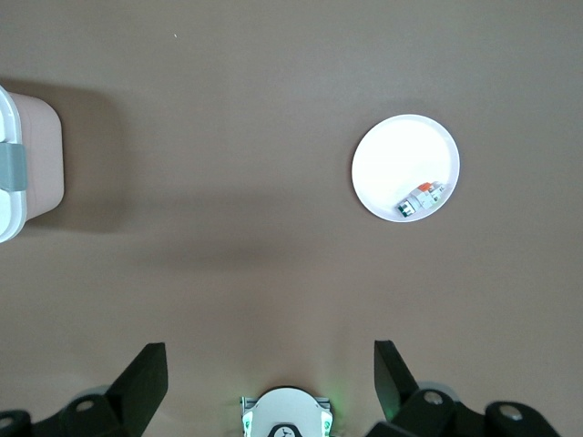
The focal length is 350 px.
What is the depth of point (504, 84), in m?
0.586
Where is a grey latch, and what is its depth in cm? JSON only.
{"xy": [13, 154], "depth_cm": 46.7}
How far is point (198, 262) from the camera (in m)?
0.669
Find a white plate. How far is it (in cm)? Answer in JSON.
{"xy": [407, 150], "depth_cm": 60.9}
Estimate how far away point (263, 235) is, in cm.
65.4
